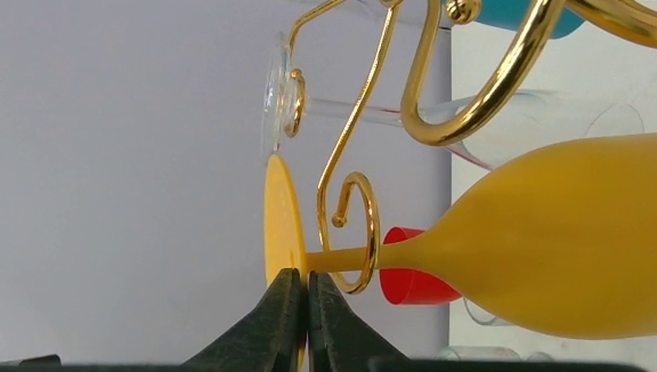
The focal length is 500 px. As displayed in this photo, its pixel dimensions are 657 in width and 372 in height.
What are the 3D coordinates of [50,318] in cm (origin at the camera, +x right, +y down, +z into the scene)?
(-33.8, 16.2, 58.0)

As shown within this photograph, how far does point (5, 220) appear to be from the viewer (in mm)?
584

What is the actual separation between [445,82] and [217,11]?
36.0 cm

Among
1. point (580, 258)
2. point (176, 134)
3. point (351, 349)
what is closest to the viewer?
point (351, 349)

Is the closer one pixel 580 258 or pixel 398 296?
pixel 580 258

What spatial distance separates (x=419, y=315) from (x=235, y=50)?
0.461 m

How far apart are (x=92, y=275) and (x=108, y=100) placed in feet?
0.741

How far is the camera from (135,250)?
621 mm

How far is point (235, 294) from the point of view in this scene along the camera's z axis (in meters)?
0.649

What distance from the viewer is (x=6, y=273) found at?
1.884 ft

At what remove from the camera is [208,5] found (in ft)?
2.305

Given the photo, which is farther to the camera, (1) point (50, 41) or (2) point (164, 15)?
(2) point (164, 15)

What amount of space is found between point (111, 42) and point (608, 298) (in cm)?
66.1

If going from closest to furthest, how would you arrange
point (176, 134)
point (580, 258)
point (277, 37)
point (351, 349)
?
point (351, 349), point (580, 258), point (176, 134), point (277, 37)

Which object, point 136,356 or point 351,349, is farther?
point 136,356

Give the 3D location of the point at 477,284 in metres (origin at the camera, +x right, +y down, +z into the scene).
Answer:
(0.051, 0.034, 0.169)

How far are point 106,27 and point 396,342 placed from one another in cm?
58.6

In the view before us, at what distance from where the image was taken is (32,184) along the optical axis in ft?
1.967

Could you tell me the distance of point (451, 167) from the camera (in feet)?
2.491

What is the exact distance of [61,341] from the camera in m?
0.579

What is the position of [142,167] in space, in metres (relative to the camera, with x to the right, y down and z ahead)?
(-0.243, -0.024, 0.641)

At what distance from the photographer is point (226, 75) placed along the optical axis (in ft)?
2.278

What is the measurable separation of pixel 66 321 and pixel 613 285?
606 millimetres
